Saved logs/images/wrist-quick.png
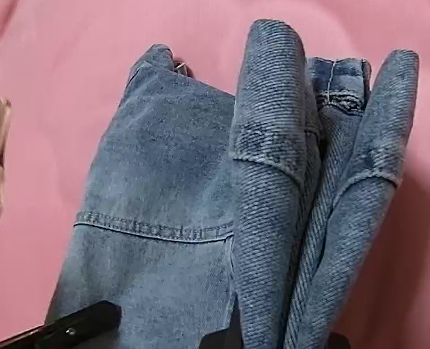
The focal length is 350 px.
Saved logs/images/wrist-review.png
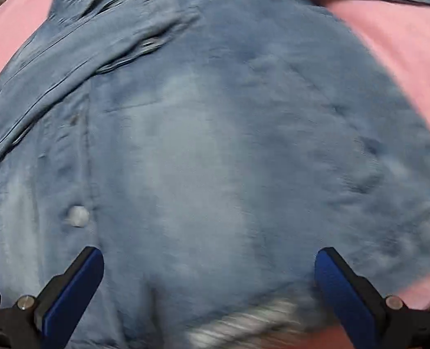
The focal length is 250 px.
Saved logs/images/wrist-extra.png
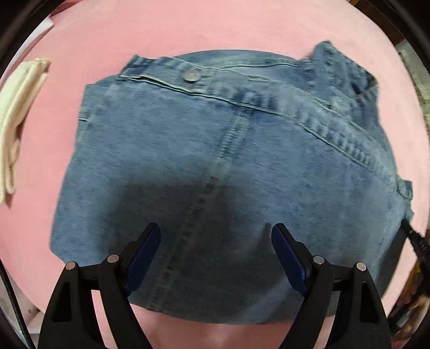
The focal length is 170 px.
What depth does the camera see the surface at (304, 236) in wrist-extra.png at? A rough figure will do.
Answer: 144 mm.
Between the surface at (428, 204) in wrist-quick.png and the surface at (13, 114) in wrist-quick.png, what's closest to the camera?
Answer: The surface at (428, 204) in wrist-quick.png.
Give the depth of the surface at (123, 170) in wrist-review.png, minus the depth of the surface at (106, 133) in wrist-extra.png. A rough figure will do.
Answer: 42 mm.
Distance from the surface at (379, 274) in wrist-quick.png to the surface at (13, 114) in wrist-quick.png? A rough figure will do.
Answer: 786 mm.
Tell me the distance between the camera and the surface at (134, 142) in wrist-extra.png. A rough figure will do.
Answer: 146 mm.
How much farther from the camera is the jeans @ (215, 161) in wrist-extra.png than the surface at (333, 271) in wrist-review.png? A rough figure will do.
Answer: 56 mm.
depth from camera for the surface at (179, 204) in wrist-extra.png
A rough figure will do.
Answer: 144 mm.
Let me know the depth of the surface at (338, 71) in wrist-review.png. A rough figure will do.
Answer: 169 mm.
